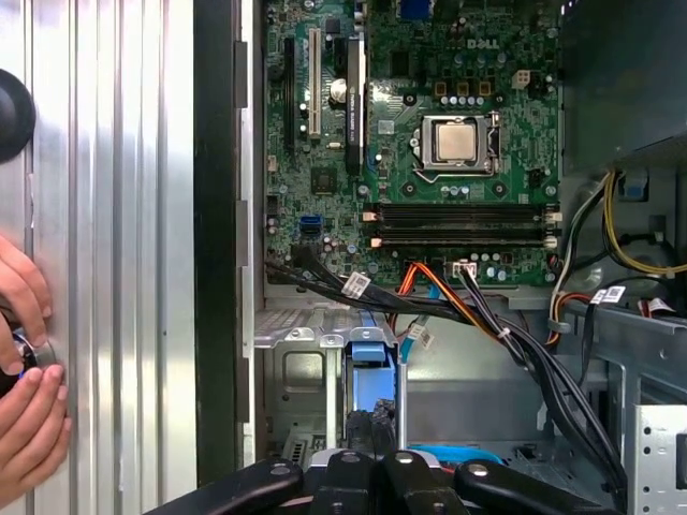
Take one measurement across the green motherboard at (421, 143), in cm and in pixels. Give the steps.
Real span ≈ 24.4 cm
Edges: (266, 143), (557, 143)
Span in the image = 557 - 266 = 291 px
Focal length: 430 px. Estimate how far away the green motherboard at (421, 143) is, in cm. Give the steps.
Distance = focal length · real span / span in the image = 430 · 24.4 / 291 = 36.1 cm
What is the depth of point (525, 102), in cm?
35.3
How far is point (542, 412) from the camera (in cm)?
31.5
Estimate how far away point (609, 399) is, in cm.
36.2
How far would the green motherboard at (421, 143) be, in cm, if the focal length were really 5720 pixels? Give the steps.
Distance = focal length · real span / span in the image = 5720 · 24.4 / 291 = 479.6 cm
